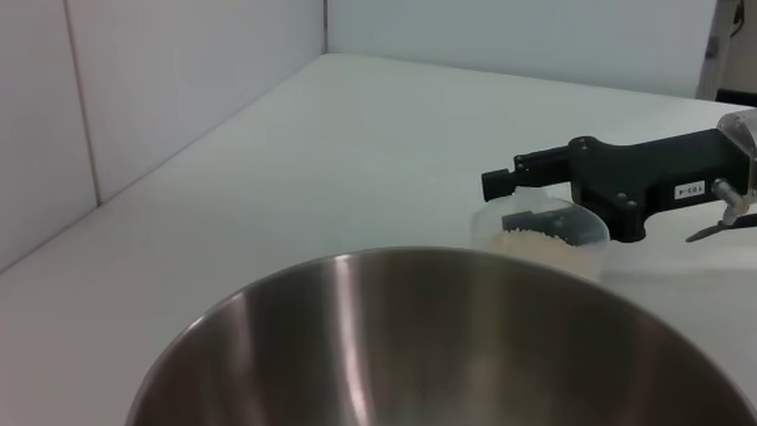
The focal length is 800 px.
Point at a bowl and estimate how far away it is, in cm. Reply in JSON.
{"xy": [417, 375], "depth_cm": 38.6}
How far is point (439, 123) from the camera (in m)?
0.733
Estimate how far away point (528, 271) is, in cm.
37.0
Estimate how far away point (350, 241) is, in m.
0.552
